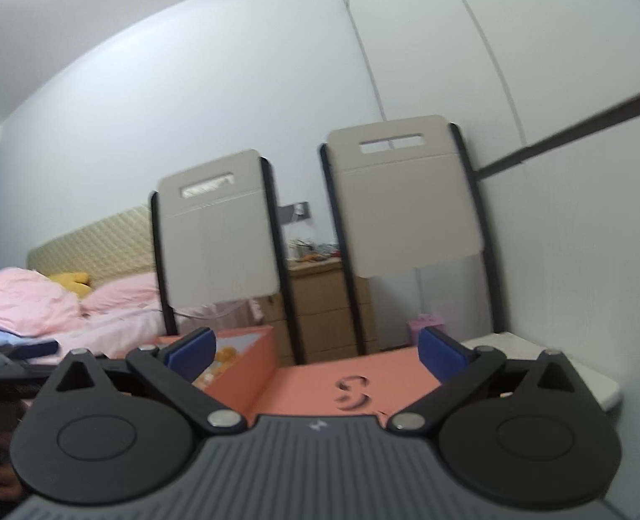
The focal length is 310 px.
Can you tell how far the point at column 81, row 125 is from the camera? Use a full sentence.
The distance from the camera to the point at column 81, row 125 is 159.0 centimeters.
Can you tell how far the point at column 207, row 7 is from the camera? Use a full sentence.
The distance from the camera to the point at column 207, row 7 is 152.2 centimeters.
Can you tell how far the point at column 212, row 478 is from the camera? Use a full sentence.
The distance from the camera to the point at column 212, row 478 is 3.9 centimeters.
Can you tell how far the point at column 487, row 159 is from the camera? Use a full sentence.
The distance from the camera to the point at column 487, row 159 is 57.8 centimeters.
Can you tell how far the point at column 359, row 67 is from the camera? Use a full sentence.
The distance from the camera to the point at column 359, row 67 is 146.9 centimeters.
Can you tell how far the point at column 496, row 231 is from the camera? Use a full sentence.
The distance from the camera to the point at column 496, row 231 is 60.9 centimeters.
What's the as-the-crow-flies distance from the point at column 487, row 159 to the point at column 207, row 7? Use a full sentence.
The vector from the point at column 487, row 159 to the point at column 207, row 7 has a length of 212.0 centimeters.
